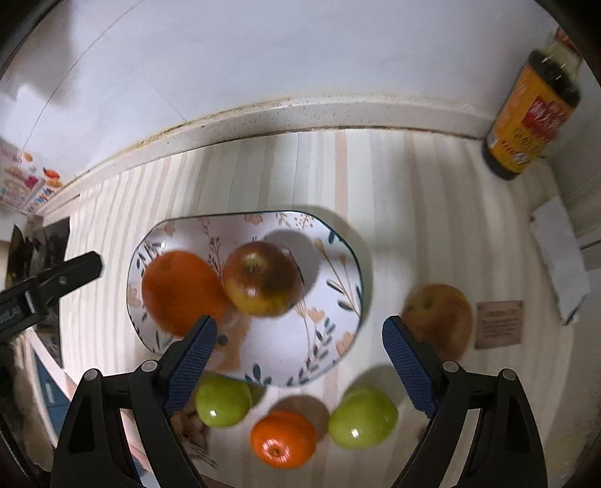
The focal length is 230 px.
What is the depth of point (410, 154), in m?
0.22
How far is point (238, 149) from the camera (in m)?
0.27
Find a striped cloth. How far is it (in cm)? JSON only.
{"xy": [432, 210], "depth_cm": 20.4}
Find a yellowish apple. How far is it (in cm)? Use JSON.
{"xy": [440, 319], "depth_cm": 13.3}
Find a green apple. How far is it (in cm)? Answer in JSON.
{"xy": [224, 402], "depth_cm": 16.5}
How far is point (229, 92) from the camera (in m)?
0.21
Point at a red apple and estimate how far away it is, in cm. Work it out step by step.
Location: (263, 276)
Edges: (243, 244), (279, 316)
Size in pixels = sqrt((279 - 243)^2 + (316 - 244)^2) = 80 px
Physical size: about 6.0 cm
Depth = focal length * physical size / size in pixels = 230 * 6.0 / 80 = 17.2 cm
